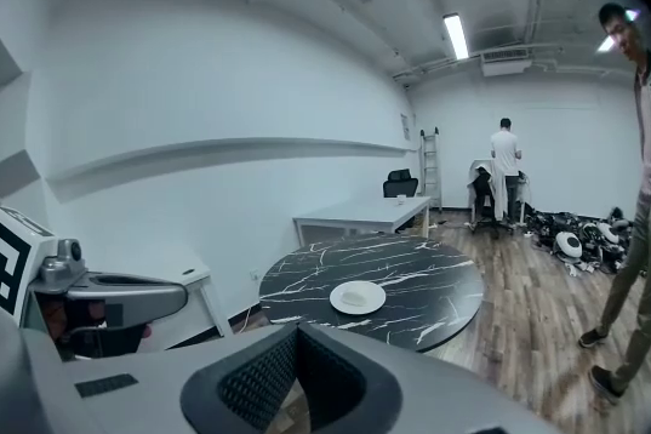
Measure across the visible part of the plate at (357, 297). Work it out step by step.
Physical size: about 15.4 cm
Opposite edges: (330, 298), (386, 298)
Size in pixels = 386 - 330 = 56 px
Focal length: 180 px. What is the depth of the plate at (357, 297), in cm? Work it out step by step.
Distance = focal length * physical size / size in pixels = 180 * 15.4 / 56 = 49.5 cm
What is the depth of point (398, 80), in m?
2.981
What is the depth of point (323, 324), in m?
0.415
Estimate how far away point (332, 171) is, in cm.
205.5
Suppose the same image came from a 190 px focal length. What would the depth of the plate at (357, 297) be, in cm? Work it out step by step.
Distance = focal length * physical size / size in pixels = 190 * 15.4 / 56 = 52.2 cm
